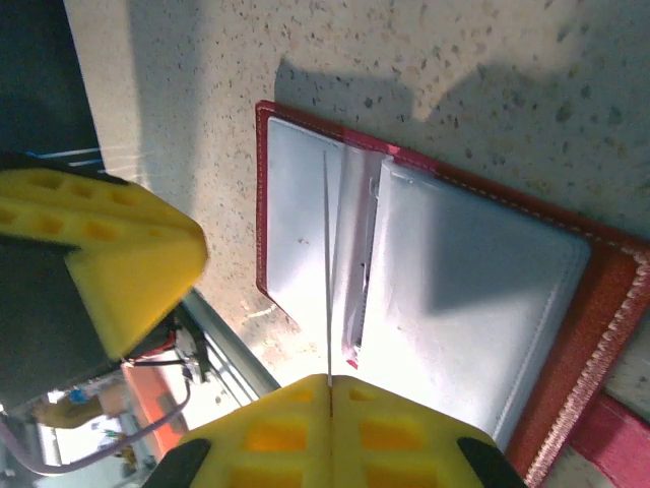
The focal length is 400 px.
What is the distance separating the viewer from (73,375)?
0.112 meters

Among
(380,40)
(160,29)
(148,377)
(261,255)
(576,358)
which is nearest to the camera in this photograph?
(576,358)

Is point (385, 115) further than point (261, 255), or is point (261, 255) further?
point (261, 255)

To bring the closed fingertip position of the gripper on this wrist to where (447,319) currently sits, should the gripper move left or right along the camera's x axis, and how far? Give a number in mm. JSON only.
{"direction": "right", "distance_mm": 35}

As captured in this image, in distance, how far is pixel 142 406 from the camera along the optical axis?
0.716 meters

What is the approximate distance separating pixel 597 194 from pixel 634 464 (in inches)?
2.57

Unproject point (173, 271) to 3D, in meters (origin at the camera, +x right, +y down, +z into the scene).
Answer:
(-0.046, 0.007, 0.120)

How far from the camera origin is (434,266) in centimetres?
11.8

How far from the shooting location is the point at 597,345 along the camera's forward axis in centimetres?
9.1

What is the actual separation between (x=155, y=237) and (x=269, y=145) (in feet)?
0.256

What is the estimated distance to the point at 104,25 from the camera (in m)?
0.377

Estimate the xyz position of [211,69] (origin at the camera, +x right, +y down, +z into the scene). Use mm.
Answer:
(-64, -99, 220)

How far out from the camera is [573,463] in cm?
10.9

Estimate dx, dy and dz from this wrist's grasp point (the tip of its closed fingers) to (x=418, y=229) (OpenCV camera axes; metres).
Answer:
(0.026, -0.040, 0.025)

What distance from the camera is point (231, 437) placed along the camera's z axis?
0.210 ft

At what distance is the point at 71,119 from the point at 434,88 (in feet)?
2.227

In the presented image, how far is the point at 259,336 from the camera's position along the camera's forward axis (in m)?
0.275

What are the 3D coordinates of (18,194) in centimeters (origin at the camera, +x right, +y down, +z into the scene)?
(-8.7, -1.5, 11.1)

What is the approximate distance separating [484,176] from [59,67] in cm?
69.1

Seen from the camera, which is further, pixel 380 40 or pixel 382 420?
pixel 380 40

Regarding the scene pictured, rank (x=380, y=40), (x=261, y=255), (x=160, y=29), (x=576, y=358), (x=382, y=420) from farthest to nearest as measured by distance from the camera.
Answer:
(x=160, y=29), (x=261, y=255), (x=380, y=40), (x=576, y=358), (x=382, y=420)

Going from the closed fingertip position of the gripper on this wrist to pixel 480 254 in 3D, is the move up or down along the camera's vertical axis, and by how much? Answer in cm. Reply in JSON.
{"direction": "up", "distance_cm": 3.3}

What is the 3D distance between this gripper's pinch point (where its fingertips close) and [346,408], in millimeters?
21

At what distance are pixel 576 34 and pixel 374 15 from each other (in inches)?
2.39

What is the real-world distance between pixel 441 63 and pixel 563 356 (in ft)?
0.270

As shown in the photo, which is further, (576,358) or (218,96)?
(218,96)

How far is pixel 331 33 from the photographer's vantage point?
138 mm
